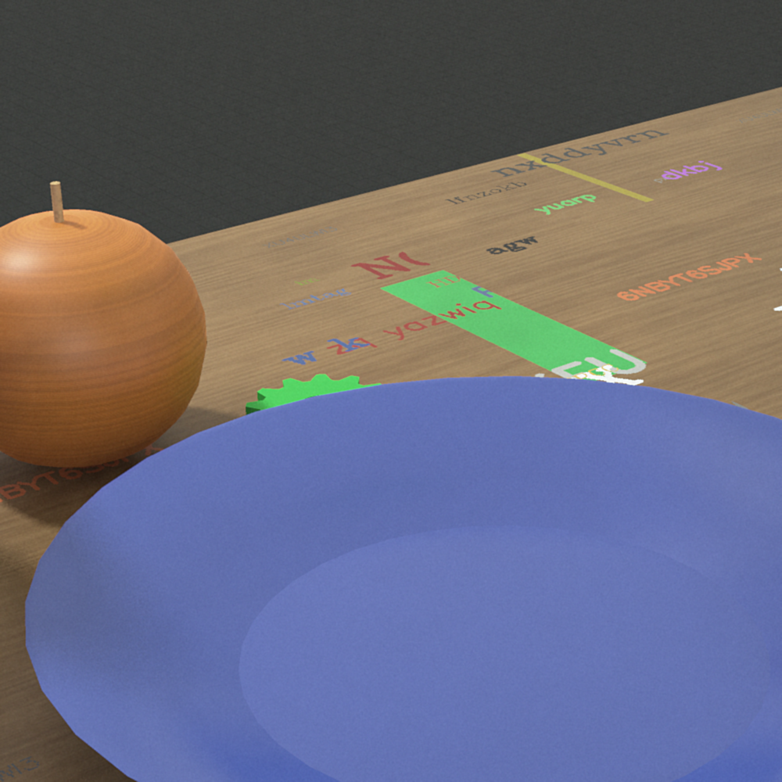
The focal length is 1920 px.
How far from the camera would you say the point at [324, 569] is? Give it in cm. Digits only. -> 44.5
How far from the camera would you say the point at [573, 470] is? Give it in cm. Digits only. -> 47.2
How far from the camera would you say the point at [550, 740] is? Give it in cm. Digits only. -> 38.1
